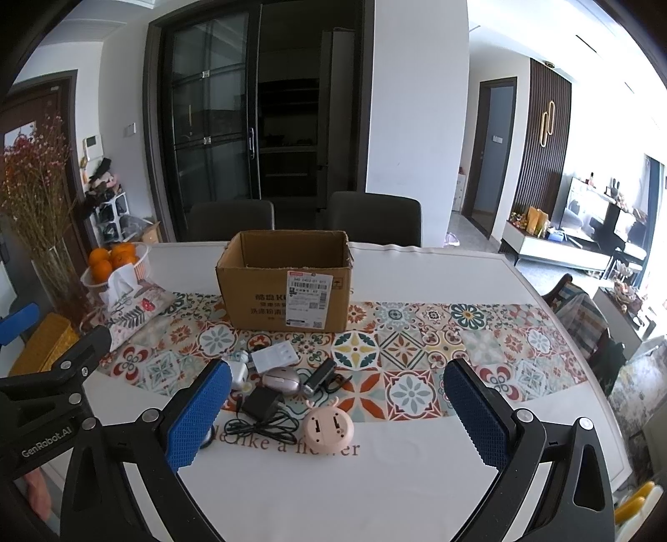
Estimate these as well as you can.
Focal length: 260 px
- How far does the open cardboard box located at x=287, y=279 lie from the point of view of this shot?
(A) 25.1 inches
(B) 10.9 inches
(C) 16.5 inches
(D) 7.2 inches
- C
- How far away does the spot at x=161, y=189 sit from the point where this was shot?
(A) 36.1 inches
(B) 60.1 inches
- B
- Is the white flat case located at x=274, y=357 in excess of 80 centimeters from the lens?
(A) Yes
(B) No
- B
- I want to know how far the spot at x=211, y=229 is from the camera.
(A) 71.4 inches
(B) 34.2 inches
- B
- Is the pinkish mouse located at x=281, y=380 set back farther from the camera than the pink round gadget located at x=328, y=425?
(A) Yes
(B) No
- A
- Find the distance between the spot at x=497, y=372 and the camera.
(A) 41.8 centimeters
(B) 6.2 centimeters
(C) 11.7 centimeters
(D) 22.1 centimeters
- A
